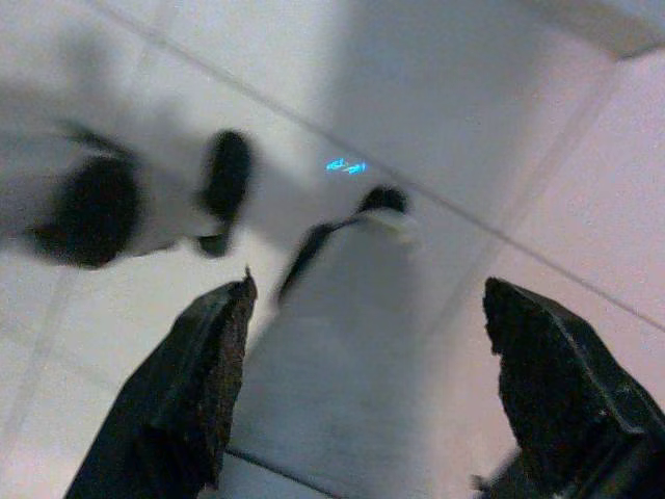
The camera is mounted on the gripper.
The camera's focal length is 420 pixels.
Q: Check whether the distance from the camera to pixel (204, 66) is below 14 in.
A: no
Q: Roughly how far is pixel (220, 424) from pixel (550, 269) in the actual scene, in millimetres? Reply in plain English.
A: The Euclidean distance from pixel (220, 424) to pixel (550, 269) measures 586 mm.
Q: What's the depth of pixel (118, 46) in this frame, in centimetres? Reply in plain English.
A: The range from the camera to pixel (118, 46) is 57.2 cm.
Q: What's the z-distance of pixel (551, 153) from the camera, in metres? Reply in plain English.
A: Relative to the camera, pixel (551, 153) sits at a depth of 0.544 m.
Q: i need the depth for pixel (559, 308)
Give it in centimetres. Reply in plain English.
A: Pixel (559, 308) has a depth from the camera of 8.9 cm.
